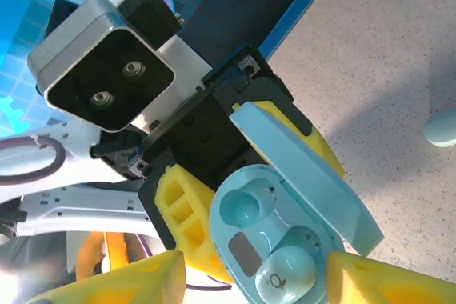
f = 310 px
### Estimate, in the real 3D scene, the distance from the pale blue charging case at [290, 202] to the earbud at [286, 275]. Roughly is fine.
1 inch

### i wonder if the earbud at [286, 275] is wider than 2 inches
1: Yes
2: No
2

